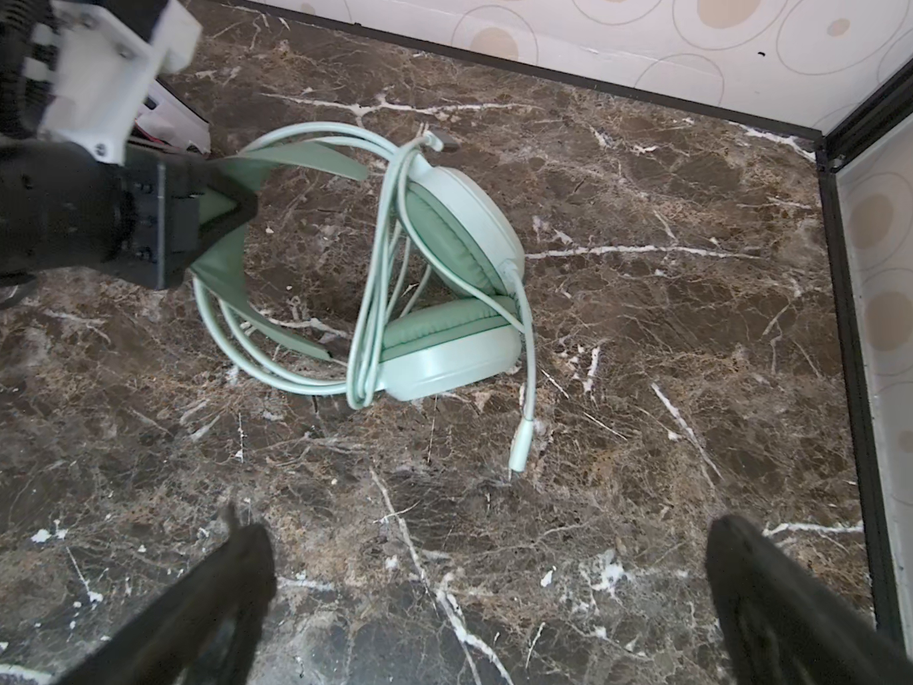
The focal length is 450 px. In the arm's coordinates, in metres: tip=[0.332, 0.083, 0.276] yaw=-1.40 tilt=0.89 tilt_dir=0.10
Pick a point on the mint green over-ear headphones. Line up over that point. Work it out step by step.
Mint green over-ear headphones: pixel (416, 353)
Spot straight below the gripper: (459, 513)
Error right in the picture ≈ -0.028 m
Error up in the picture ≈ 0.077 m
Picture right, in the arm's axes = (cos(yaw), sin(yaw)) = (cos(-1.40), sin(-1.40)) = (0.170, -0.985)
Picture up, in the arm's axes = (-sin(yaw), cos(yaw)) = (0.985, 0.170)
Move = error right · picture right + error up · picture up = -0.028 · (0.170, -0.985) + 0.077 · (0.985, 0.170) = (0.071, 0.041) m
Goal = tip + move = (0.332, 0.083) + (0.071, 0.041) = (0.403, 0.124) m
Length of the move = √(0.071² + 0.041²) = 0.082 m
Lined up before the move (within 0.02 m)? 0.082 ≥ 0.02, so no
